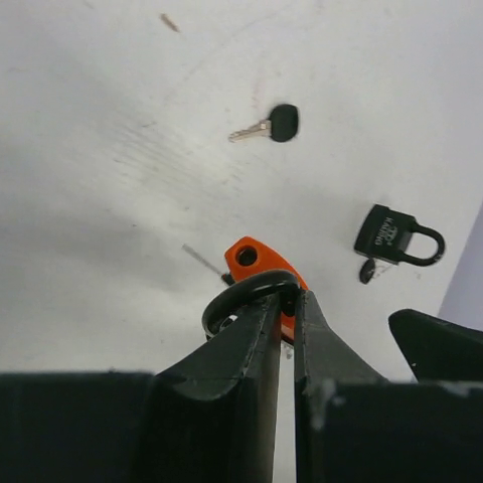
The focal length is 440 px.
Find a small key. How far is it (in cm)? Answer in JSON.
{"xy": [280, 125], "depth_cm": 31.0}
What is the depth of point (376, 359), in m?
0.630
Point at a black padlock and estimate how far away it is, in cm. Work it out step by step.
Pixel: (386, 230)
Edges: (393, 263), (411, 215)
Span in pixels = sqrt((411 - 393)^2 + (263 - 215)^2) = 51 px
Physical span ≈ 5.3 cm
Distance = focal length * physical span / span in pixels = 440 * 5.3 / 51 = 45.7 cm
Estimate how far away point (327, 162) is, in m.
0.379
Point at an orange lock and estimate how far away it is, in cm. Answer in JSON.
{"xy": [251, 257], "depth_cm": 15.6}
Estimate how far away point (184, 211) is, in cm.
27.3
